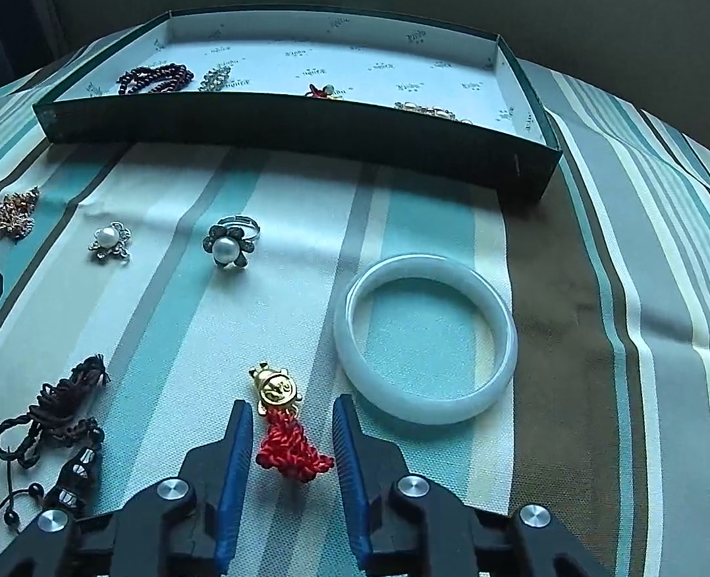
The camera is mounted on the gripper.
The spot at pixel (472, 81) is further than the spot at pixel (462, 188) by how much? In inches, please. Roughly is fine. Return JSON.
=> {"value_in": 4}
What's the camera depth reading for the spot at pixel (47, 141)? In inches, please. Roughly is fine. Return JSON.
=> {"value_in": 9}
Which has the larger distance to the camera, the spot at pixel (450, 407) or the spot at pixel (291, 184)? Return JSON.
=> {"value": "spot at pixel (291, 184)"}
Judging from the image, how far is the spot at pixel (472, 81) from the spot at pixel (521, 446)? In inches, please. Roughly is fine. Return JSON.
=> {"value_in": 12}
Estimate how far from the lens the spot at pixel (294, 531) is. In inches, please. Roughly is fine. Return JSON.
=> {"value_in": 4}
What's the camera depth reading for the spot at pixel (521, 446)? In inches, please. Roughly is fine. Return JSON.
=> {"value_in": 5}
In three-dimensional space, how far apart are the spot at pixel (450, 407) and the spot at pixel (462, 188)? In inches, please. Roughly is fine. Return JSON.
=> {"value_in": 5}
